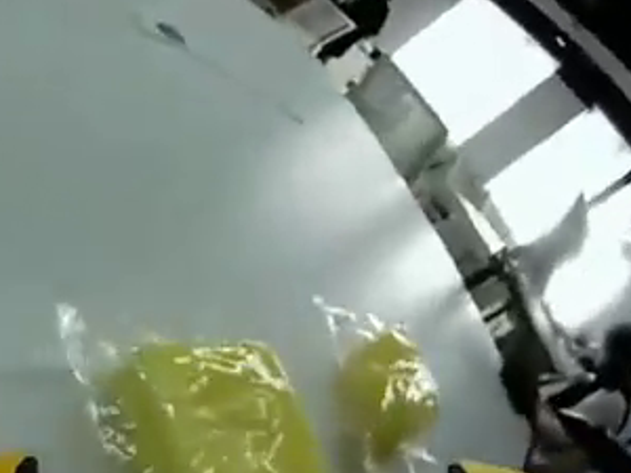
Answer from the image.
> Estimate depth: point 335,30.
2784 mm
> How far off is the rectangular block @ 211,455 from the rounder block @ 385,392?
171 mm
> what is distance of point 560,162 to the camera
4019 mm
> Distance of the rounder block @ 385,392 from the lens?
278 mm
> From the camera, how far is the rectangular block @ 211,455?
130 mm
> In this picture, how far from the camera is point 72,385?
142 mm
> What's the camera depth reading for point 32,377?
130 mm
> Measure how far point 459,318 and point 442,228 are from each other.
1708 mm
